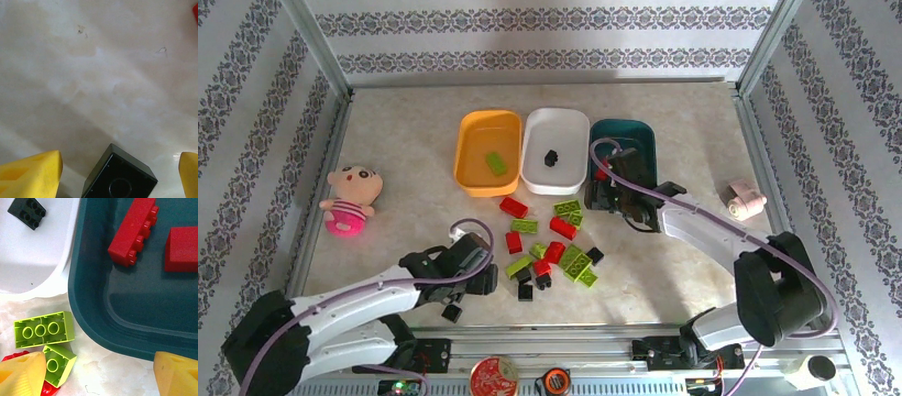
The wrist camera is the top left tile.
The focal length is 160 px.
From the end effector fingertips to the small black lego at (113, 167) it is 0.7 cm.
